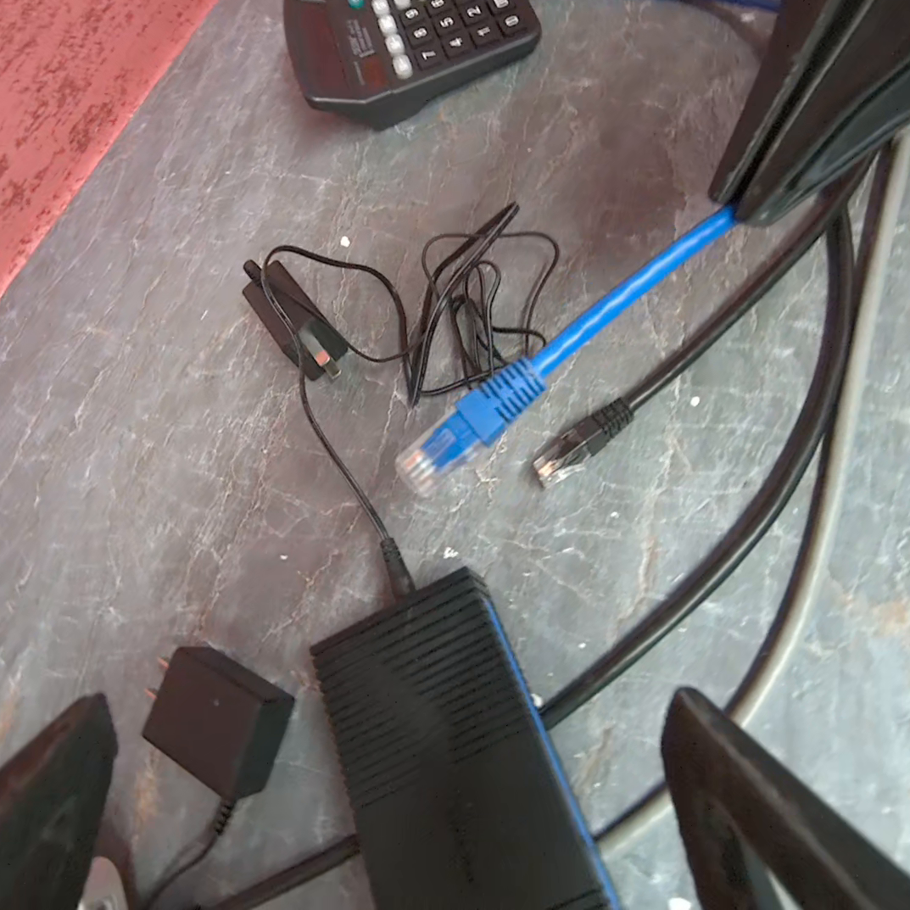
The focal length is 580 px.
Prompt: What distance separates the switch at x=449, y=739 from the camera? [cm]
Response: 18.4 centimeters.

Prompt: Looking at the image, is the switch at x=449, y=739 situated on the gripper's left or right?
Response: Right.

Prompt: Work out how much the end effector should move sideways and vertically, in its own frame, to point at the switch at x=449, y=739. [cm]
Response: Right by 2.2 centimeters, then down by 8.7 centimeters.

